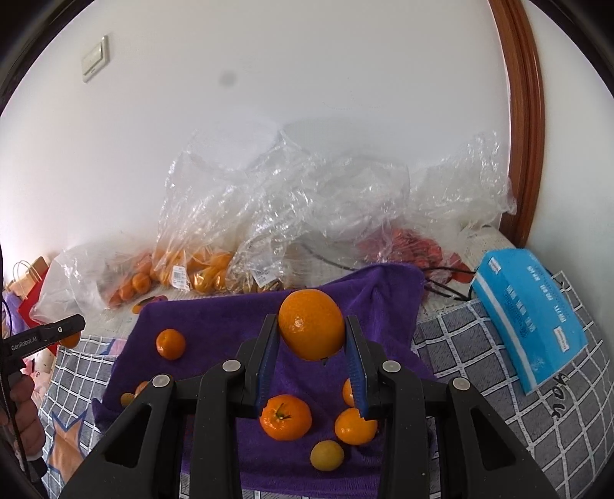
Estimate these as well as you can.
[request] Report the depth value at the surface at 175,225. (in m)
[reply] 0.334 m
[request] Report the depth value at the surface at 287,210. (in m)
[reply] 0.266 m
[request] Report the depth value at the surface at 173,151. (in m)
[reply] 0.327 m
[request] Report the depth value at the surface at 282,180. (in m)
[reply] 0.236 m
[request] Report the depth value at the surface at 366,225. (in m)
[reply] 0.240 m
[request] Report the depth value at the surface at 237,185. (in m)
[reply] 0.317 m
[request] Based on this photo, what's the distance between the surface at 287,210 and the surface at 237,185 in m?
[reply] 0.106 m
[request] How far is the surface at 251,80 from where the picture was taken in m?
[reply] 0.270 m
